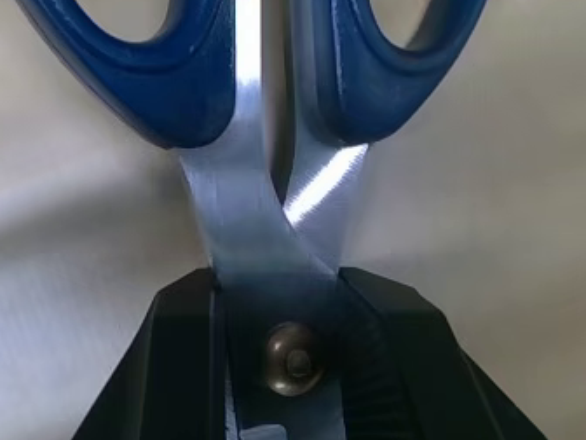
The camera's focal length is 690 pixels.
Operator: In this picture, how far from the camera is point (508, 117) (centimetres)?
Robot: 11.5
Operator: Find the scissors and give the pixel.
Robot: (258, 32)
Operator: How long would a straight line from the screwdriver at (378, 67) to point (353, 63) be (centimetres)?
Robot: No screwdriver in view
